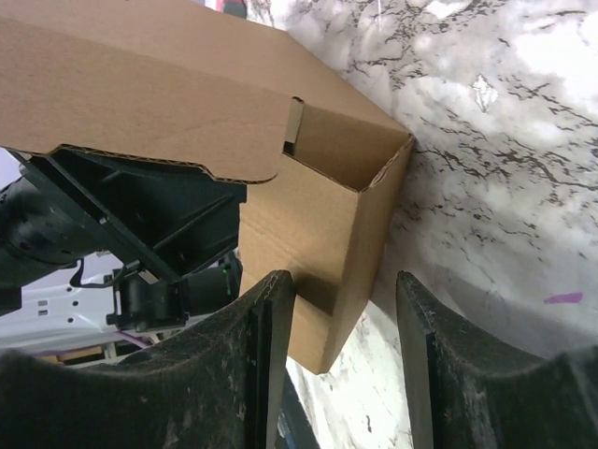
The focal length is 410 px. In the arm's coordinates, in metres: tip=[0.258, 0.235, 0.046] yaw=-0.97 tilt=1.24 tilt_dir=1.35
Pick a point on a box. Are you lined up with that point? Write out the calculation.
Box: pixel (155, 79)
Where the gripper would land if lowered vertically: (343, 278)
Offset right in the image ≈ 0.021 m (measured parallel to the ground, though from here the point appears left of the landing spot)
Offset up in the image ≈ 0.061 m
Image right, in the arm's axes = (cos(yaw), sin(yaw)) = (cos(-0.97), sin(-0.97)) = (0.565, -0.825)
Image up, in the arm's axes = (-sin(yaw), cos(yaw)) = (0.825, 0.565)
Move = offset right × image right + offset up × image up = 0.021 × (0.565, -0.825) + 0.061 × (0.825, 0.565) = (0.062, 0.017) m
Target = tip + move = (0.258, 0.235) + (0.062, 0.017) = (0.320, 0.252) m
Length of the move = √(0.062² + 0.017²) = 0.064 m
Lined up (within 0.02 m)? 0.064 ≥ 0.02, so no
